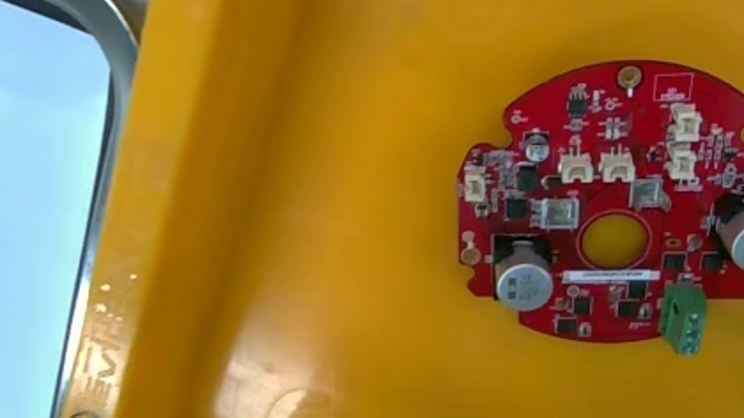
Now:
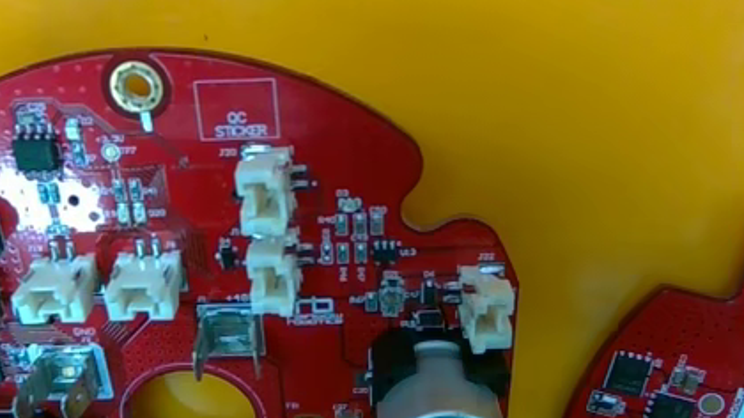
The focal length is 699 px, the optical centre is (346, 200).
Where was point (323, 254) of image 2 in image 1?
[699, 155]
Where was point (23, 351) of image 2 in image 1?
[539, 202]
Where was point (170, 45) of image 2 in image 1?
[630, 54]
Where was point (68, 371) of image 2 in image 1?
[560, 208]
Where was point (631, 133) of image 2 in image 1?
out of view
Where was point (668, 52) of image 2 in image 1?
out of view
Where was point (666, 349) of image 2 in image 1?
out of view
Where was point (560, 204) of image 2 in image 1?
out of view
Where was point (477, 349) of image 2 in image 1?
out of view
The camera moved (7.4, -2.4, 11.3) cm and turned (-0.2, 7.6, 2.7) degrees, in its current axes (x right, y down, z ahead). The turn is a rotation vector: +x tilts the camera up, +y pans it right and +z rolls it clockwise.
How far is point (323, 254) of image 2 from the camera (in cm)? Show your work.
Match in image 1: (699, 155)
Lens distortion: small
Without the rotation = (699, 155) rotated by (0.2, -7.6, -2.7) degrees = (587, 142)
Parallax in x = 587 - 323 = 264 px
Pixels from centre = 587 - 346 = 241 px
Depth = (focal length * move right - pixels from centre * move ahead) / parallax = (699 * 7.4 - 241 * 11.3) / 264 = (5172.6 - 2723.3) / 264 = 2449.3 / 264 = 9.3 cm
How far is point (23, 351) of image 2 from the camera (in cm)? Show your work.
Match in image 1: (539, 202)
Lens distortion: small
Without the rotation = (539, 202) rotated by (0.2, -7.6, -2.7) degrees = (442, 193)
Parallax in x = 442 - 23 = 419 px
Pixels from centre = 442 - 346 = 96 px
Depth = (focal length * move right - pixels from centre * move ahead) / parallax = (699 * 7.4 - 96 * 11.3) / 419 = (5172.6 - 1084.8) / 419 = 4087.8 / 419 = 9.8 cm
